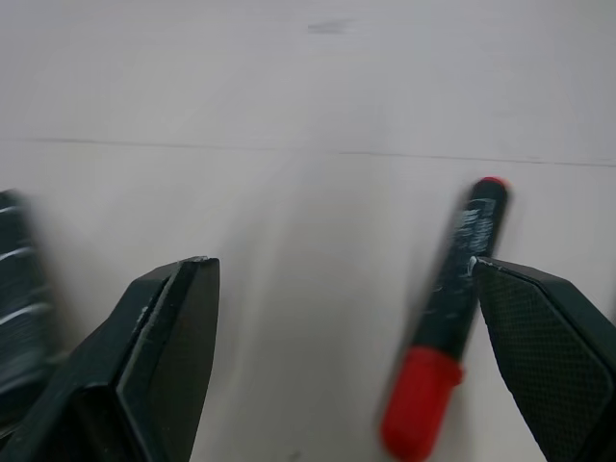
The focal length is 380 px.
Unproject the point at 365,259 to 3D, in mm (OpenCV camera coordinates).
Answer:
(25, 12, 158)

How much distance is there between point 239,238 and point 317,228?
1.34 inches

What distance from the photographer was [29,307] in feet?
0.427

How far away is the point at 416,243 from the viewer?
0.163 metres

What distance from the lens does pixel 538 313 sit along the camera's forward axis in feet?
0.238

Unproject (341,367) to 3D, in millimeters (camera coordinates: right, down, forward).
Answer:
(13, 46, 129)

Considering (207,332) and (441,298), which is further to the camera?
(441,298)

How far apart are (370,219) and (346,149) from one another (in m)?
0.049

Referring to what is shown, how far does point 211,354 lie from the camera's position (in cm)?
8.8

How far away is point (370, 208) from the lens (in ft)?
0.575

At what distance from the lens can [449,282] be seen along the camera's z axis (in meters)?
0.138

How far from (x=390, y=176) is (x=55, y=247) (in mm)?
154

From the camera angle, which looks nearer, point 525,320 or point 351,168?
point 525,320

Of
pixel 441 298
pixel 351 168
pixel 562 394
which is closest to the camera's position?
pixel 562 394

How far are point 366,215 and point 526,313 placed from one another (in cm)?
10.1

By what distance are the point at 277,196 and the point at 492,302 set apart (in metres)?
0.111

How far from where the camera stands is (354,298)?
0.147 meters

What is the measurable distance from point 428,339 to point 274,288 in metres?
0.059

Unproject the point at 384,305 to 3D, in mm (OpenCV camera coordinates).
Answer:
(31, 28, 145)

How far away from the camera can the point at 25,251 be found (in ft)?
0.491

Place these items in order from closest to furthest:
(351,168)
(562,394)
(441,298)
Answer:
1. (562,394)
2. (441,298)
3. (351,168)

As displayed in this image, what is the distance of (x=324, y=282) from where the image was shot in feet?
0.495

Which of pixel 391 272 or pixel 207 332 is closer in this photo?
pixel 207 332
